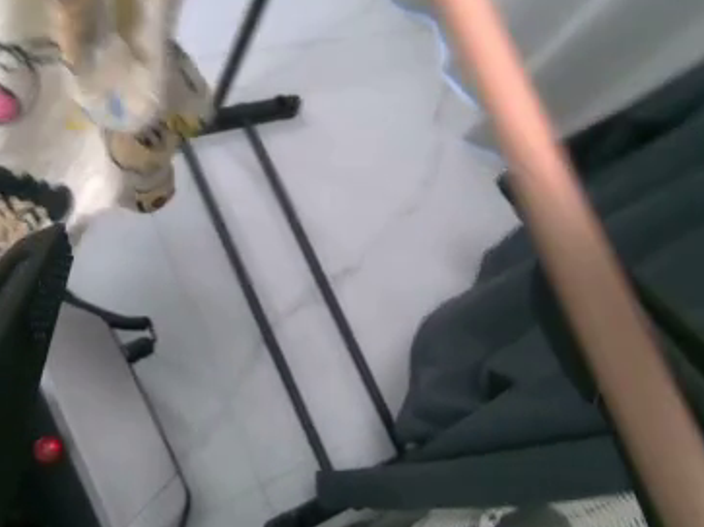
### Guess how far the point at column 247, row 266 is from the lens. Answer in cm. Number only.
112.5

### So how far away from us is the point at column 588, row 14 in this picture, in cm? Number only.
122.9

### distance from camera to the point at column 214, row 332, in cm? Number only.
105.5

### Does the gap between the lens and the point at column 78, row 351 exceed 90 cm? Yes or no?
no

